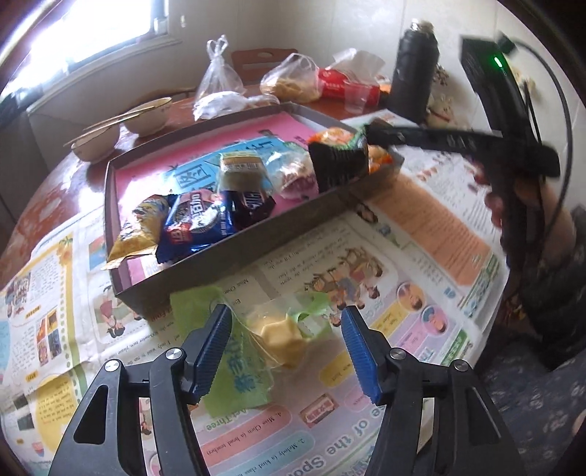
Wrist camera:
At what distance from the camera does the surface at (222,231) appear? Report lengths in metres. A rough figure will do.
The surface at (222,231) sits about 0.15 meters away.
i need the depth for the surface at (188,201)
Report lengths in metres. A rough figure will do.
0.17 meters, roughly.
Is it more than 0.18 meters from the camera to the surface at (237,433)?
no
Let me check the distance from the surface at (325,313) to the surface at (222,231). Report lengths in metres. A rough figure will do.
Around 0.09 meters, point to point.
What's the distance between the surface at (330,159) and the surface at (236,303)? Report lengths in metres. A rough figure will do.
That's roughly 0.13 meters.
